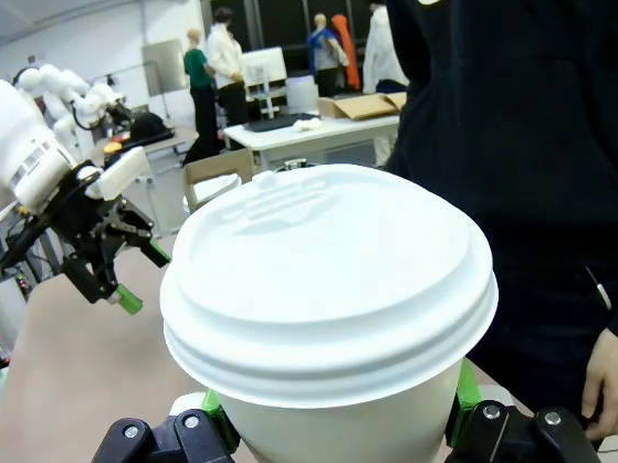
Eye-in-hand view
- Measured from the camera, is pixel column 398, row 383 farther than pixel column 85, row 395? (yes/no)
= No.
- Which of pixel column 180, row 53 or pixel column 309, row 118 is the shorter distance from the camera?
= pixel column 309, row 118
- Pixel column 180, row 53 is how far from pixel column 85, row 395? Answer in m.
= 6.2
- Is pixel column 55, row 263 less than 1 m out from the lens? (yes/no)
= No.
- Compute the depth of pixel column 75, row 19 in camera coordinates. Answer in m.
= 4.6
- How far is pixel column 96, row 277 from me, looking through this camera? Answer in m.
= 0.4
